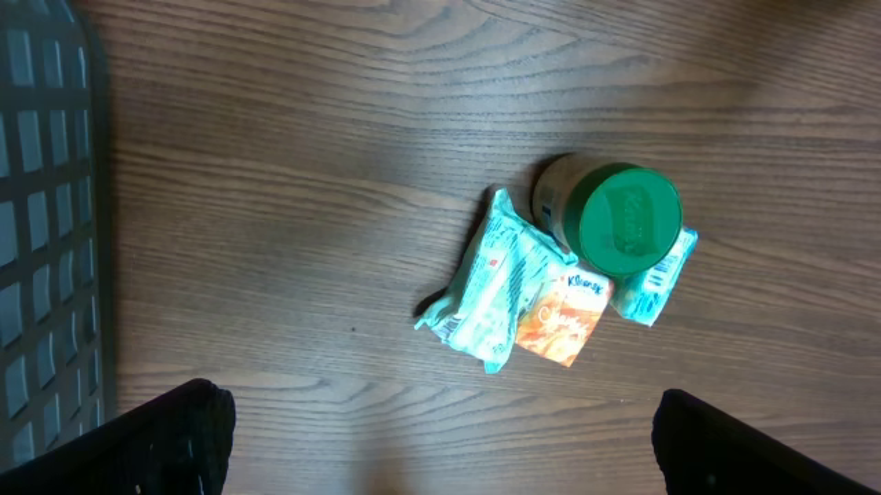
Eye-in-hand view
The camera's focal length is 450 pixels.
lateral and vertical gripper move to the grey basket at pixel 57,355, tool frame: Left: 19.9cm, down: 7.9cm
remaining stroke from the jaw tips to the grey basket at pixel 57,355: 11.1cm
